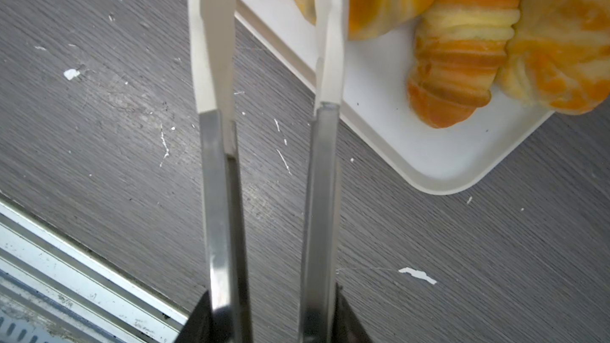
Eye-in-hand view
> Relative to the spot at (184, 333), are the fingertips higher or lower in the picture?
Higher
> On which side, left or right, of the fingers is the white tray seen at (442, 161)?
Right
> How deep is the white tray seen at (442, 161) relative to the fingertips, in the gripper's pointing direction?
11.8 cm
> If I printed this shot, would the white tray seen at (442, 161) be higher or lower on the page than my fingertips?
Higher
